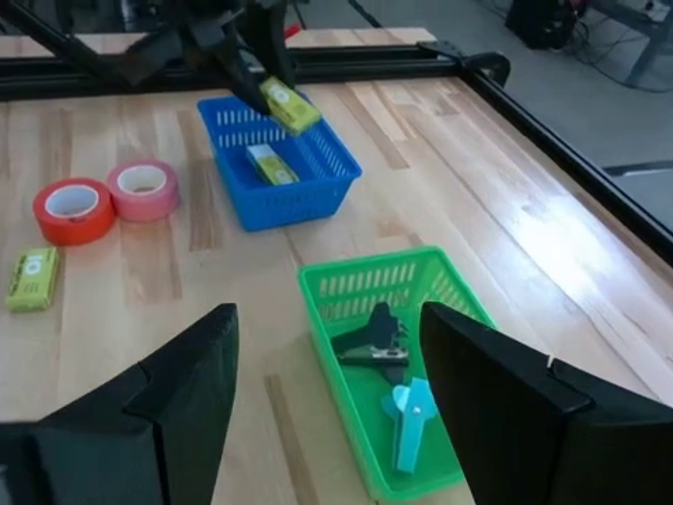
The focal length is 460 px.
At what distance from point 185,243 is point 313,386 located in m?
0.168

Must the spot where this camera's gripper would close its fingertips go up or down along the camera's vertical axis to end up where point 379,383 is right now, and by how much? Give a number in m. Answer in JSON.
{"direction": "down", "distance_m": 0.073}

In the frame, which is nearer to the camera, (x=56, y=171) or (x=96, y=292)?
(x=96, y=292)

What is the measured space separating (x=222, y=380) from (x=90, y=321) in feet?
0.923

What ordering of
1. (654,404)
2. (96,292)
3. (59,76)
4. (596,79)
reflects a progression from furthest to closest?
(596,79), (59,76), (96,292), (654,404)

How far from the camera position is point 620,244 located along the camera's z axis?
47.7cm

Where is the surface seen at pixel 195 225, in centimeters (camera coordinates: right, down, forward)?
(-12.7, -2.5, 40.3)

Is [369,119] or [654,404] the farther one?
[369,119]

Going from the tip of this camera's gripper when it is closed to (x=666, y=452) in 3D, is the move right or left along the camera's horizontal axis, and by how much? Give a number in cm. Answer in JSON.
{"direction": "right", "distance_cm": 3.2}

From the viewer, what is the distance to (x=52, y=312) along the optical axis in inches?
12.51

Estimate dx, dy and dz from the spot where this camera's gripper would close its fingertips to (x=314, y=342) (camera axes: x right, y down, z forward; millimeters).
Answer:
(-17, 46, 216)

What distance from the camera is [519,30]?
3447 mm

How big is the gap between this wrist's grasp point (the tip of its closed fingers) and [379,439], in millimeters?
212

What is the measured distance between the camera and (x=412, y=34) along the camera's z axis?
0.786m

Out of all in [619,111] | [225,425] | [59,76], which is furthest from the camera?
[619,111]

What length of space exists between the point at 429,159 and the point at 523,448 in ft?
1.611

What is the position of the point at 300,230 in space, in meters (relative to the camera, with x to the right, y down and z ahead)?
(-0.033, -0.020, 0.420)

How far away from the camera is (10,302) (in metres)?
0.305

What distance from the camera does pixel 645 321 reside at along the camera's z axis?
407 millimetres

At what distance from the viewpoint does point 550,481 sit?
65 mm

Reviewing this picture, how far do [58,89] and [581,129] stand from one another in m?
2.684

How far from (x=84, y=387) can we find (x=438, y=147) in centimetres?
44.7

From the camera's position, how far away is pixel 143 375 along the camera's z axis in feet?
0.223

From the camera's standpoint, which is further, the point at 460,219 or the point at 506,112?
the point at 506,112

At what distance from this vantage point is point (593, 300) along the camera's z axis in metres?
0.415

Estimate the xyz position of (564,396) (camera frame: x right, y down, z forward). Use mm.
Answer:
(31, 20, 66)

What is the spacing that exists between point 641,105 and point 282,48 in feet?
10.603
